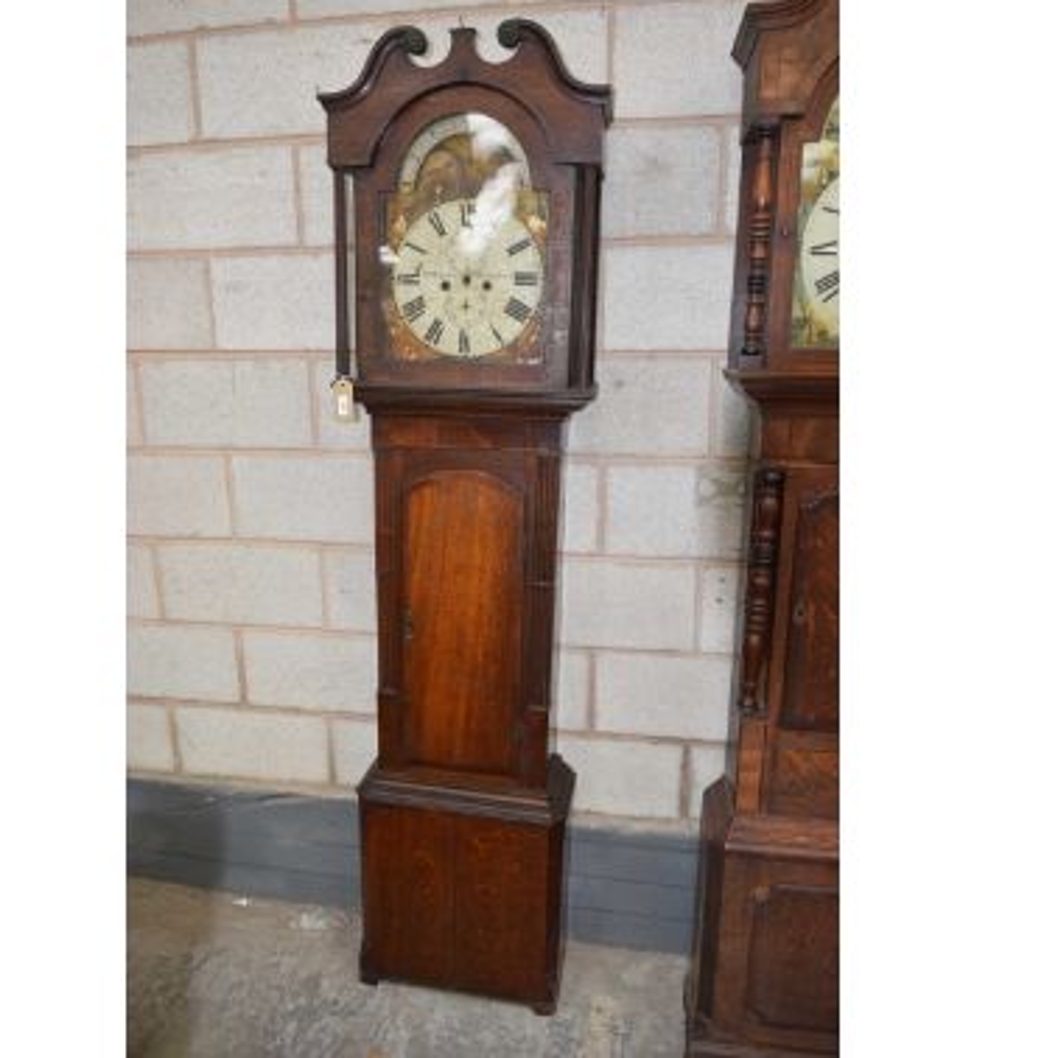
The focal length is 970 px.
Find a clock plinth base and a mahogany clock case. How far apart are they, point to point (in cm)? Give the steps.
Clock plinth base: at (466, 885), depth ≈ 225.1 cm
Mahogany clock case: at (466, 524), depth ≈ 209.4 cm
Offset across the image ≈ 83.6 cm
Depth offset = 225.1 − 209.4 = 15.7 cm
Straight-line distance = √(offset across the image² + depth offset²) = √(83.6² + 15.7²) = 85.1 cm
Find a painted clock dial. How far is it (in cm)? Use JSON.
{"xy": [466, 247], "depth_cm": 197.8}
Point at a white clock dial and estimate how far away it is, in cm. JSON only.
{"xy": [468, 278], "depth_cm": 198.4}
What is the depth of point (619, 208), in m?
2.174
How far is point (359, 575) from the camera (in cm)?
248.8
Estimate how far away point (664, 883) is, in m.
2.462
